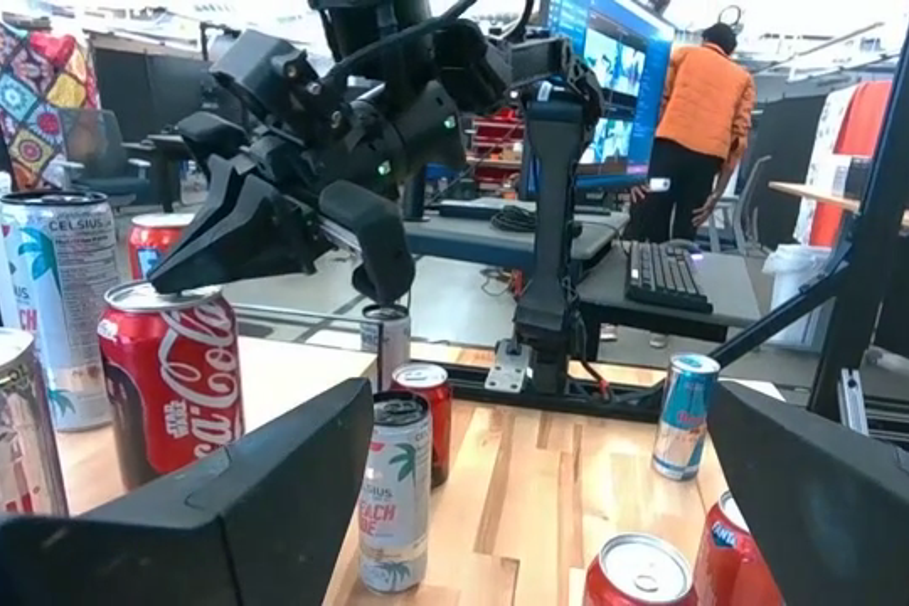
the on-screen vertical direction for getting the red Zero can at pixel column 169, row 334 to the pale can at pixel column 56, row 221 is up
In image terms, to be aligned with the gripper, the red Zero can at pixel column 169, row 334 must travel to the right.
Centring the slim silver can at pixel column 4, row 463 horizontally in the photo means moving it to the right.
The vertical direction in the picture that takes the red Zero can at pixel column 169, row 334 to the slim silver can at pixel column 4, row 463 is down.
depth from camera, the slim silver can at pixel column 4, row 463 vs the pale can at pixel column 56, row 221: closer
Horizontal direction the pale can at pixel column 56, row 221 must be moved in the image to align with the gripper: right.
